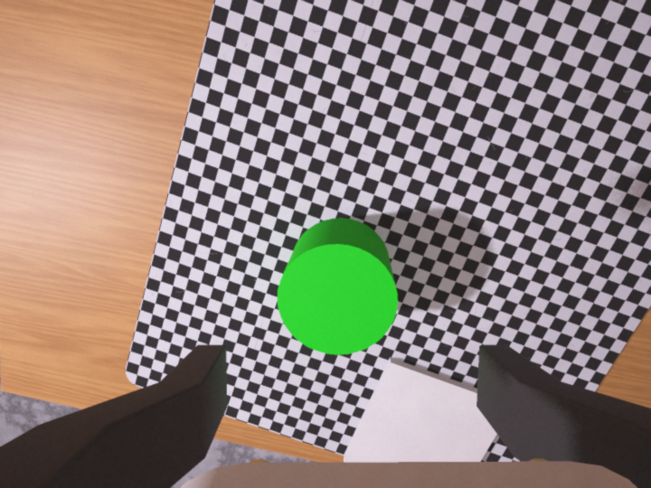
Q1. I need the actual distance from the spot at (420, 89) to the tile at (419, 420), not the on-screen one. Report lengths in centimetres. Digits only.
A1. 22

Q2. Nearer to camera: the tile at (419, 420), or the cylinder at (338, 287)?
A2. cylinder

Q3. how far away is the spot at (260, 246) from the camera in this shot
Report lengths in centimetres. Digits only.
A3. 28

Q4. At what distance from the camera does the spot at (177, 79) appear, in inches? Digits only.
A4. 10

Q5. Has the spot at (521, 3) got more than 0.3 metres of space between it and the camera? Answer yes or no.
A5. no

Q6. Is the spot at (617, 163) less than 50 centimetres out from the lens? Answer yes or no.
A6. yes

